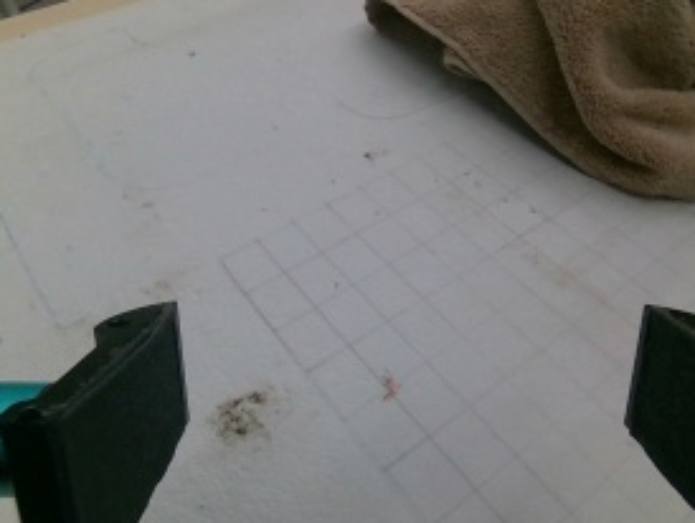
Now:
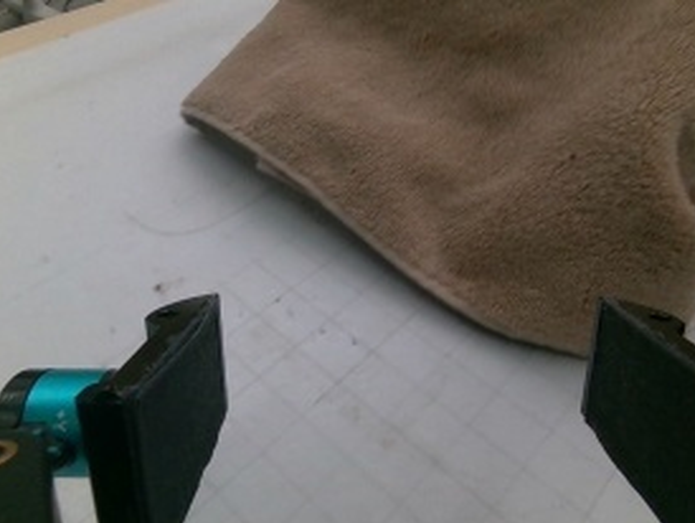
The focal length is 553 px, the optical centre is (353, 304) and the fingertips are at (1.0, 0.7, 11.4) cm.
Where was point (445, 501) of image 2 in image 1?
[611, 330]
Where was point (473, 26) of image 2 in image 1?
out of view
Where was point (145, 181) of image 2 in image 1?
[349, 75]
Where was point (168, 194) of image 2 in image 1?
[370, 88]
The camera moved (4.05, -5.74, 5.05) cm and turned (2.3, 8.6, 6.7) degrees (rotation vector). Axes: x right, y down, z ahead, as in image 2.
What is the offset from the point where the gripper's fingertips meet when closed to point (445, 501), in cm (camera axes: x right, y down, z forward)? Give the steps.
Same point in image 1: (611, 330)
Lens distortion: small
With the camera's turn undone = (611, 330) rotated by (-2.3, -8.6, -6.7) degrees = (519, 326)
Disparity in y = 326 - 501 = -175 px
Pixels from centre = 326 - 304 = 22 px
Depth = (focal length * move down - pixels from centre * move ahead) / disparity = (553 * (-5.74) - 22 * 5.05) / (-175) = (-3174.22 - 111.1) / (-175) = -3285.32 / (-175) = 18.8 cm
Right of the camera = (x - centre x) * depth / focal length = (445 - 353) * 18.8 / 553 = 3.1 cm
Down from the camera = (y - centre y) * depth / focal length = (501 - 304) * 18.8 / 553 = 6.7 cm
From the fingertips = (right, down, depth) - fingertips = (3.1, 6.7, 18.8) - (1.0, 0.7, 11.4) = (2.1, 6.0, 7.4) cm
Between the fingers? no
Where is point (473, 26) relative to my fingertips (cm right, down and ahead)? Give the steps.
Same point in image 1: out of view, so can't triangulate
Depth ~ 26.7 cm
Right of the camera = (x - centre x) * depth / focal length = (473 - 353) * 26.7 / 553 = 5.8 cm
Down from the camera = (y - centre y) * depth / focal length = (26 - 304) * 26.7 / 553 = -13.4 cm
From the fingertips = (right, down, depth) - fingertips = (5.8, -13.4, 26.7) - (1.0, 0.7, 11.4) = (4.8, -14.1, 15.3) cm
Between the fingers? no
